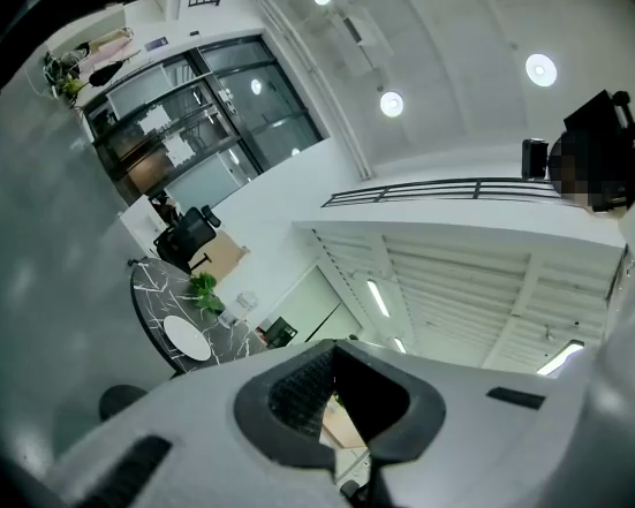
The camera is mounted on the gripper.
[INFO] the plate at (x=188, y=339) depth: 38cm
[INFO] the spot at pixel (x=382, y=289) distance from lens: 312cm
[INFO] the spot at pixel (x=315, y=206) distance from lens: 405cm
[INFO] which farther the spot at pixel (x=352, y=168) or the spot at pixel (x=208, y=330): the spot at pixel (x=352, y=168)
